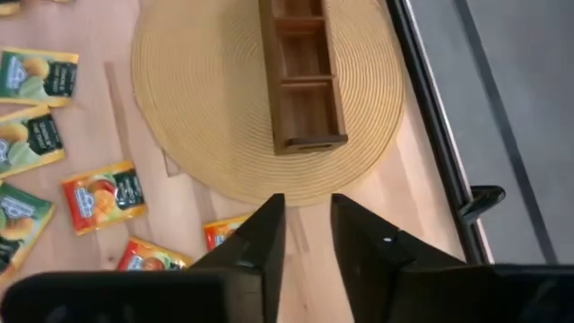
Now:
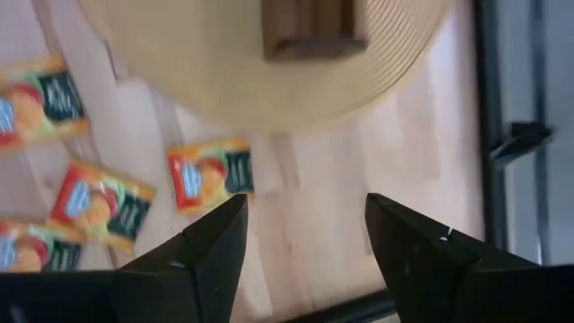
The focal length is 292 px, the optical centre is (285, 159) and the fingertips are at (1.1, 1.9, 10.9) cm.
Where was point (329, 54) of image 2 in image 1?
[322, 147]
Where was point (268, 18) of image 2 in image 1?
[277, 129]
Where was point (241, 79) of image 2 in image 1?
[259, 169]
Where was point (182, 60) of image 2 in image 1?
[216, 158]
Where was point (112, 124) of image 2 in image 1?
[163, 208]
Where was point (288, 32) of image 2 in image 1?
[291, 135]
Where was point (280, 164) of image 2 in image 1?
[293, 233]
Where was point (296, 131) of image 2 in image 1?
[302, 204]
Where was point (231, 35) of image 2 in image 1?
[251, 140]
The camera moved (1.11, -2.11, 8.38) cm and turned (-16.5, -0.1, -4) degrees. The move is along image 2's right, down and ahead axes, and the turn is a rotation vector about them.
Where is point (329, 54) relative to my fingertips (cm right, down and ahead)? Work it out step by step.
Match in image 1: (322, 147)
Lens distortion: small
Corrected for the turn = (322, 147) rotated by (16.5, 0.1, 4) degrees = (328, 62)
Shift in y = 62 − 54 = 8 px, too small to triangulate
Depth by eye ≈ 26.8 cm
Right of the camera = (x − centre x) × depth / focal length = (329 − 285) × 26.8 / 292 = 4.0 cm
Down from the camera = (y − centre y) × depth / focal length = (54 − 159) × 26.8 / 292 = -9.6 cm
From the fingertips = (right, down, depth) − fingertips = (4.0, -9.6, 26.8) − (1.1, 1.9, 10.9) = (2.9, -11.5, 15.9) cm
Would the fingertips close on that exact spot? no
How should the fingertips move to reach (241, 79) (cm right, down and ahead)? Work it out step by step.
Match in image 1: (259, 169)
Lens distortion: small
Corrected for the turn = (259, 169) rotated by (16.5, 0.1, 4) degrees = (261, 81)
Shift in x = 261 − 241 = 20 px
Pixels from centre = 261 − 285 = -24 px
Depth = (focal length × move right − pixels from centre × move ahead) / shift = (292 × 1.11 − (-24) × 8.38) / 20 = (324.12 − (-201.12)) / 20 = 525.24 / 20 = 26.3 cm
Right of the camera = (x − centre x) × depth / focal length = (241 − 285) × 26.3 / 292 = -4.0 cm
Down from the camera = (y − centre y) × depth / focal length = (79 − 159) × 26.3 / 292 = -7.2 cm
From the fingertips = (right, down, depth) − fingertips = (-4.0, -7.2, 26.3) − (1.1, 1.9, 10.9) = (-5.1, -9.1, 15.4) cm
Would the fingertips close on that exact spot? no
